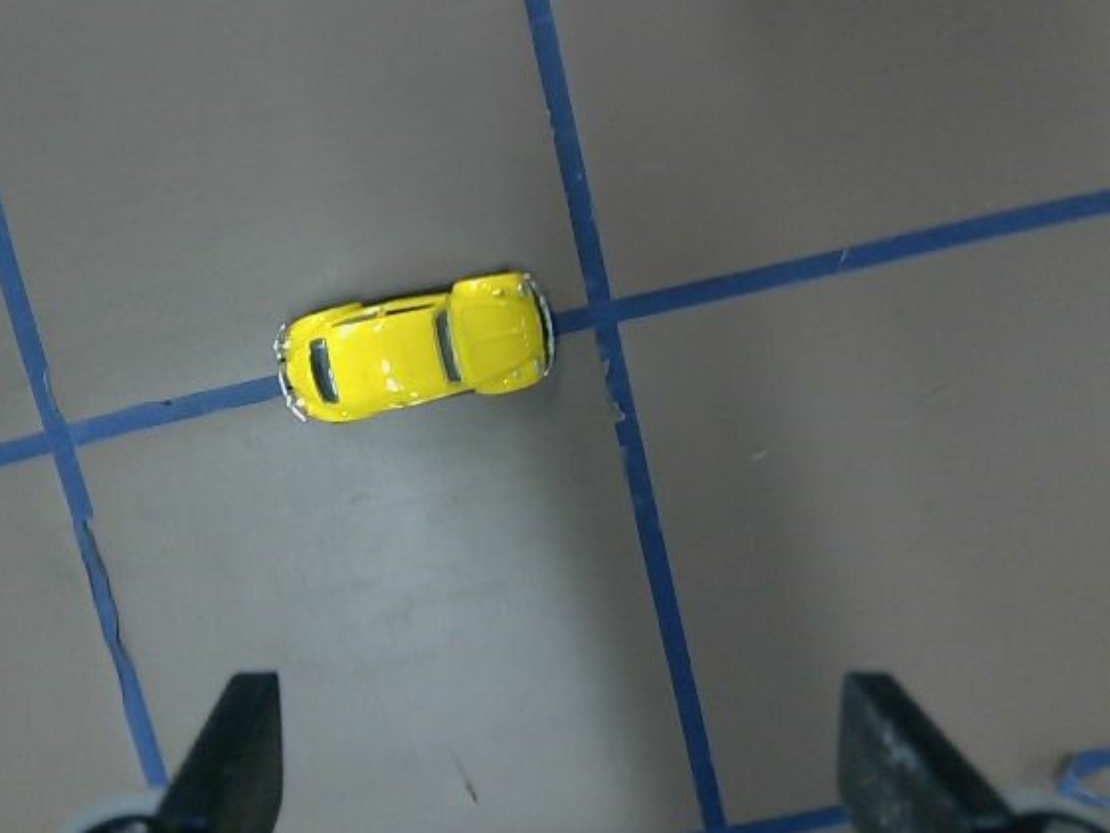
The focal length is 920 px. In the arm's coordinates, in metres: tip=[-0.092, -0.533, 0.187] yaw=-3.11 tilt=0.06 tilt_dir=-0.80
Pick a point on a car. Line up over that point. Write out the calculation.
Car: pixel (355, 361)
Going straight down, the gripper lands at: (540, 482)
Error right in the image ≈ -0.068 m
Error up in the image ≈ 0.048 m
Image right, in the arm's axes = (cos(yaw), sin(yaw)) = (cos(-3.11), sin(-3.11)) = (-1.000, -0.032)
Image up, in the arm's axes = (-sin(yaw), cos(yaw)) = (0.032, -1.000)
Move = error right × image right + error up × image up = -0.068 × (-1.000, -0.032) + 0.048 × (0.032, -1.000) = (0.070, -0.046) m
Target = tip + move = (-0.092, -0.533) + (0.070, -0.046) = (-0.022, -0.579) m
Distance to move = √(0.070² + (-0.046)²) = 0.084 m
Lined up to begin with (within 0.02 m)? 0.084 ≥ 0.02, so no
